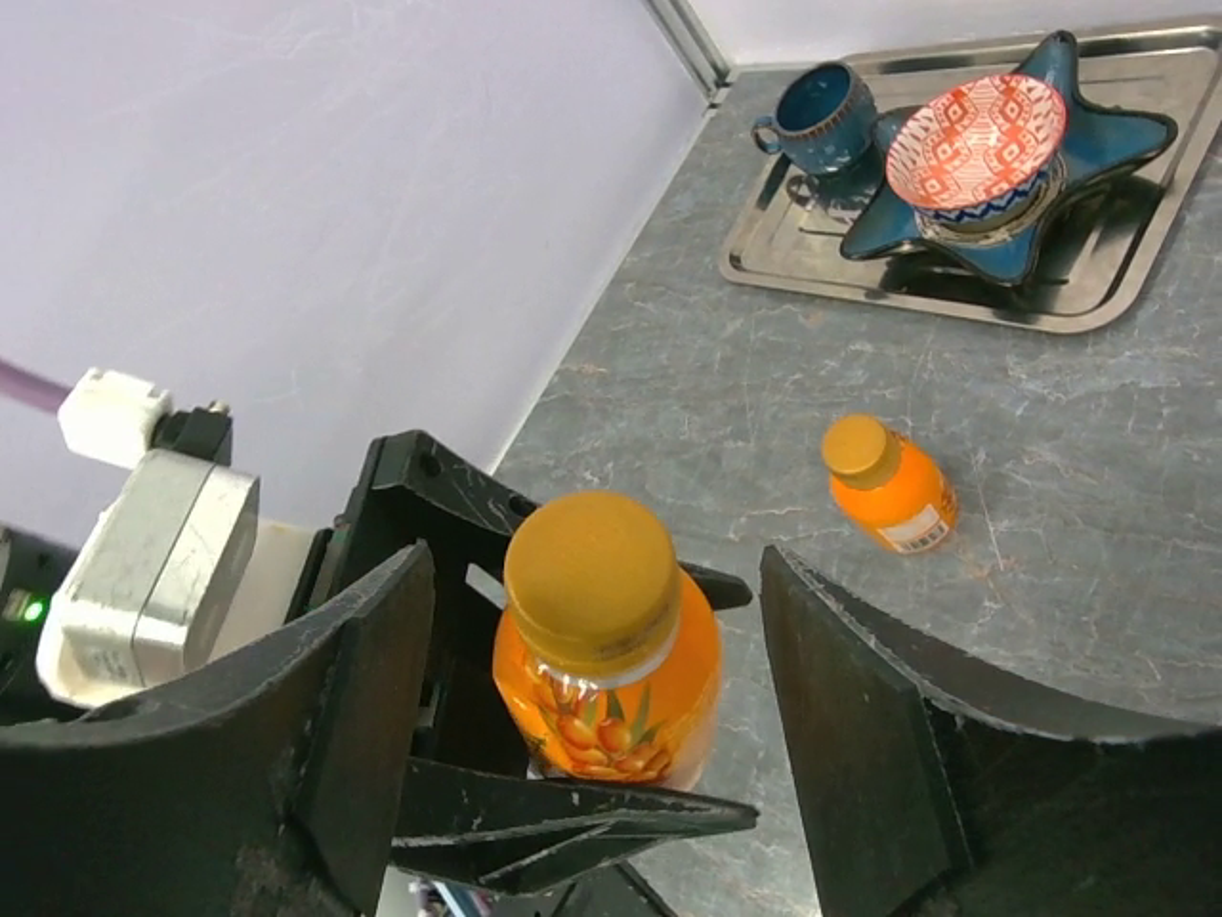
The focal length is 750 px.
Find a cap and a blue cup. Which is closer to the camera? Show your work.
Cap: at (592, 564), depth: about 16.8 cm
Blue cup: at (825, 115), depth: about 67.1 cm
Comparison: 16.8 < 67.1
Closer: cap
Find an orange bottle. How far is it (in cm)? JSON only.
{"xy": [608, 640], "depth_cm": 15.9}
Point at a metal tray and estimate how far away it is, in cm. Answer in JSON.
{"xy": [1148, 67], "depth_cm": 53.9}
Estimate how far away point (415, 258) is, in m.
0.744
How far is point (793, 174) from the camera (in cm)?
71.3
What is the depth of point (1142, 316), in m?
0.475
